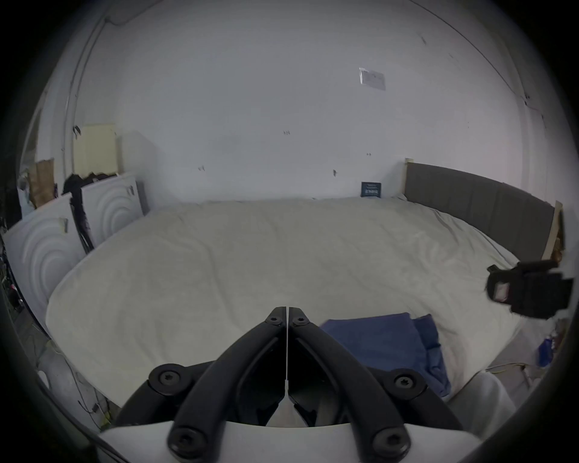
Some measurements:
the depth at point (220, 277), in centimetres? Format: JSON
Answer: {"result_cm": 39.4}
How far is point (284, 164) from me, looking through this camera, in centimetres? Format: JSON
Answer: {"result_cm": 112.8}
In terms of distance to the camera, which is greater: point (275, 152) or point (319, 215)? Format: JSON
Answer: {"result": "point (275, 152)"}
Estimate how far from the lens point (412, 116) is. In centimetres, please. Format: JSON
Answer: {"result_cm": 96.1}
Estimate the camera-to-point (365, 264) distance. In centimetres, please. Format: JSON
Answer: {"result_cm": 44.2}
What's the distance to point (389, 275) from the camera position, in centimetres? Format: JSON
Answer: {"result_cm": 39.0}
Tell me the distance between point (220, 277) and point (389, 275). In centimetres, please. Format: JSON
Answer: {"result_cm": 43.0}
